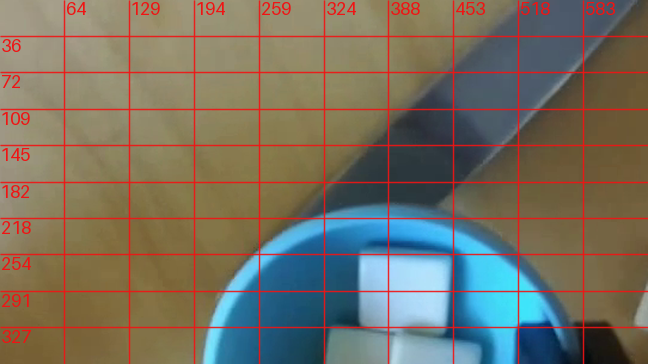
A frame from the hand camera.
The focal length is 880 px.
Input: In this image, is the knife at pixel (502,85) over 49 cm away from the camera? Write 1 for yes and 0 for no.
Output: 0
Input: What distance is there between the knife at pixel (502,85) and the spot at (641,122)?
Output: 3.6 cm
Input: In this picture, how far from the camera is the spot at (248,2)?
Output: 20.6 cm
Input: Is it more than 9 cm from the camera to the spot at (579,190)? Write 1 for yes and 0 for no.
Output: 1
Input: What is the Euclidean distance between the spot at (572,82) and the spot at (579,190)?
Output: 2.6 cm
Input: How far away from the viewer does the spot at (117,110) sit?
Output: 21.1 cm
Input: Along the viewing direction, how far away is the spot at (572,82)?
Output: 20.5 cm
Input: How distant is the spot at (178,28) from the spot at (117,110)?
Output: 2.4 cm
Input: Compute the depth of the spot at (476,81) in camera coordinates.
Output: 20.2 cm
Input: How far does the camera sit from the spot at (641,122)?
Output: 20.7 cm
